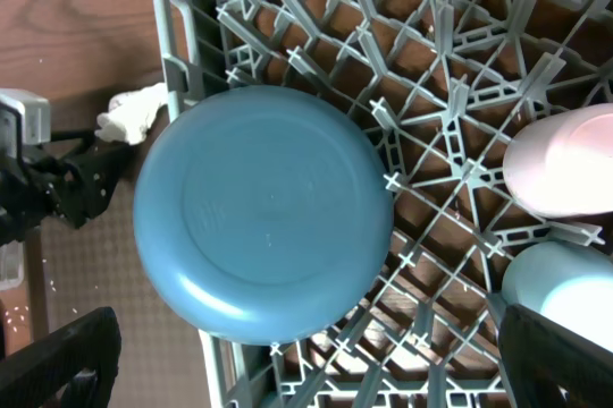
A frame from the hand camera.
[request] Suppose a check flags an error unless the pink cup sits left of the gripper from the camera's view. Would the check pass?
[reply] No.
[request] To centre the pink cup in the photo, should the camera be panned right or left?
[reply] Right.
